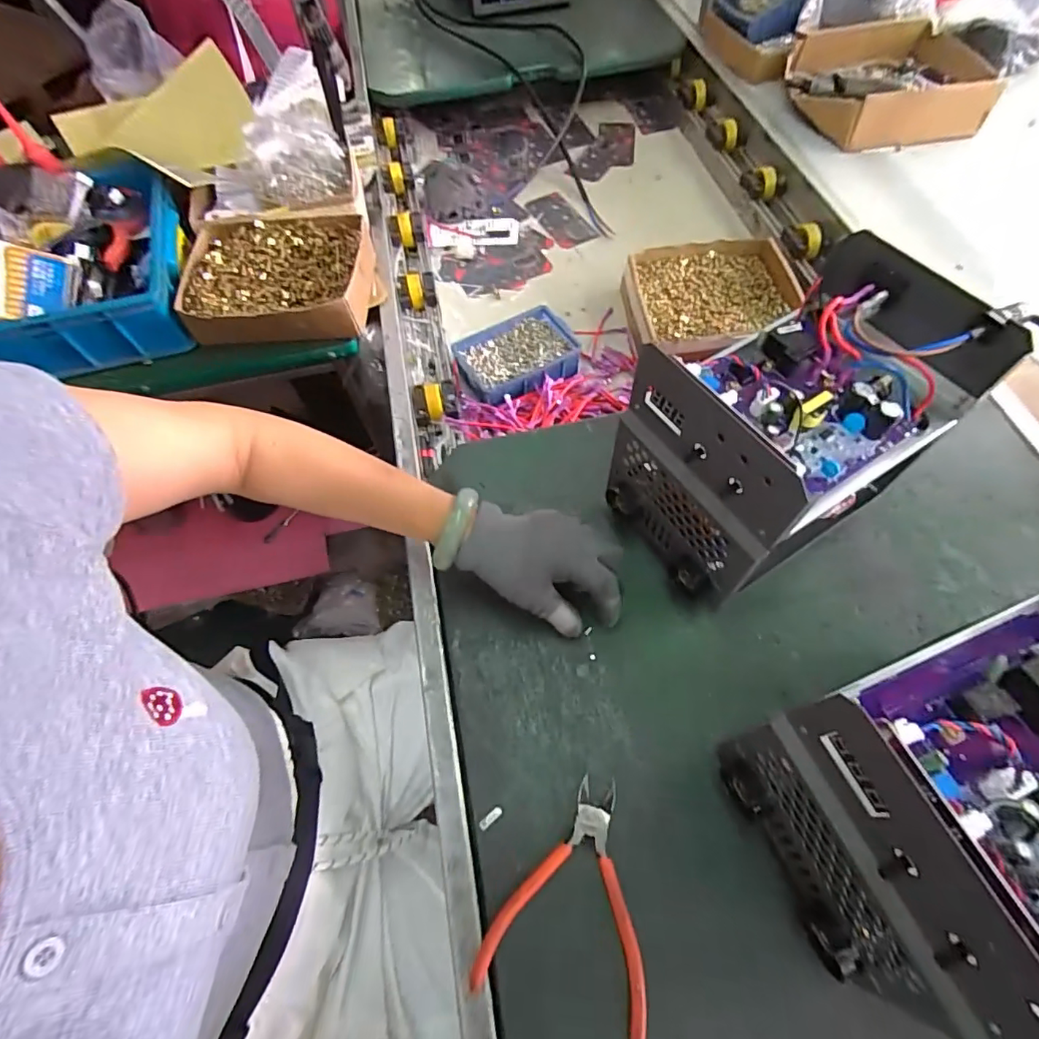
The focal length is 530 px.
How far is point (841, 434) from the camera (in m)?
0.355
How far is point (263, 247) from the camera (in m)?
0.642
